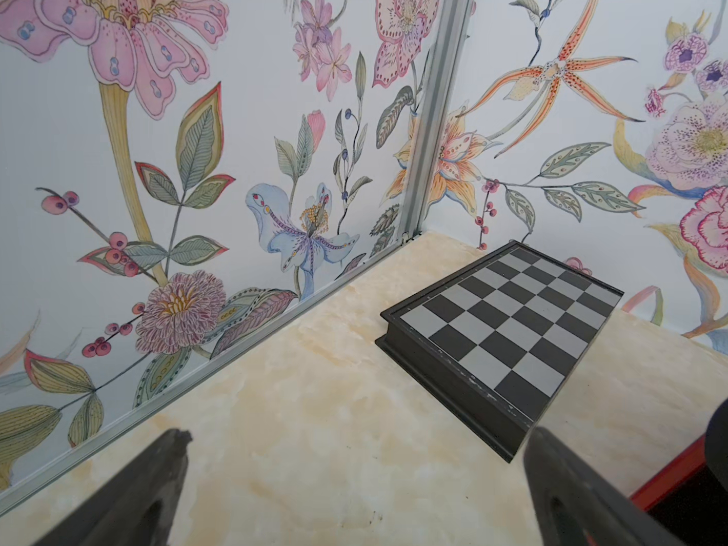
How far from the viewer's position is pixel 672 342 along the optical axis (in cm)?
46.3

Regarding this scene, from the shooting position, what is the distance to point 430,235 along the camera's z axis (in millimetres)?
618

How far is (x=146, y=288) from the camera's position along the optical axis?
0.982 feet

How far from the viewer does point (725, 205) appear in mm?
430

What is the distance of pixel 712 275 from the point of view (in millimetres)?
461

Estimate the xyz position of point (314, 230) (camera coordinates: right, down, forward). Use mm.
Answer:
(-67, -54, 456)

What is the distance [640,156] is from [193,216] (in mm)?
553

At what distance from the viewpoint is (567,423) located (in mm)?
333

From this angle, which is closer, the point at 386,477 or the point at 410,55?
the point at 386,477

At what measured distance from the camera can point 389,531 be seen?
9.48 inches

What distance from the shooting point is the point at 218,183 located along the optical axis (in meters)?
0.317

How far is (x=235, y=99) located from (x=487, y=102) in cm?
40.9

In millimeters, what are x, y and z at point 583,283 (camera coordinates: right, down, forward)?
(297, 12, 474)

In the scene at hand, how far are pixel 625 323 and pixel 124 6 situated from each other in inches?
24.43

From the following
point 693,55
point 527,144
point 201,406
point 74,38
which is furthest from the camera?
point 527,144

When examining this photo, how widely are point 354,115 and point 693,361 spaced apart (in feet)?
1.672

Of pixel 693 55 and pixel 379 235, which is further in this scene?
pixel 379 235

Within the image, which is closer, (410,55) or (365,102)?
(365,102)

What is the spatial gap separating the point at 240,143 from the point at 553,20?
451 millimetres

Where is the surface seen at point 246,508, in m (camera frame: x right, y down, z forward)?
(-0.079, 0.148, 0.239)

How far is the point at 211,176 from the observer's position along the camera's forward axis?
1.012 ft

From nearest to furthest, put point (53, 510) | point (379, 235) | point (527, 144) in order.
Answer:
1. point (53, 510)
2. point (527, 144)
3. point (379, 235)

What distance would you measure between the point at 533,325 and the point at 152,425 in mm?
371
